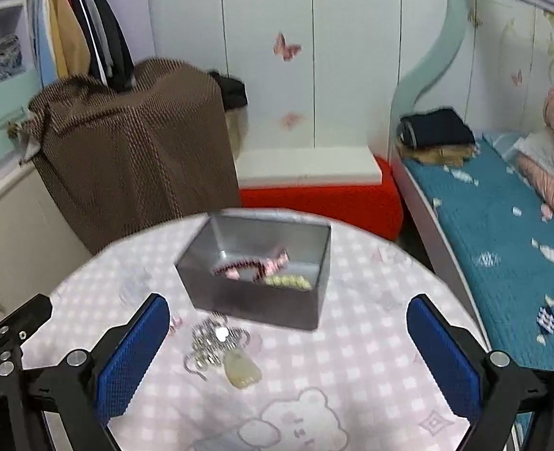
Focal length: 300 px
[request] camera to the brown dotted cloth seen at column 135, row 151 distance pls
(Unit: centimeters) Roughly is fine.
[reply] 65 centimeters
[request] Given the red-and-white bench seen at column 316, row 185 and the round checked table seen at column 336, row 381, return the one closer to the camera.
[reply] The round checked table
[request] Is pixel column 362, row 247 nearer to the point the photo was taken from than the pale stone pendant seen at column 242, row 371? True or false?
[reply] False
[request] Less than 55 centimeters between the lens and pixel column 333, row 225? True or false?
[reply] True
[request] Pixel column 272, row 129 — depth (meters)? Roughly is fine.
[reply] 1.37 meters
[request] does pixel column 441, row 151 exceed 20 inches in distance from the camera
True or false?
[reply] True
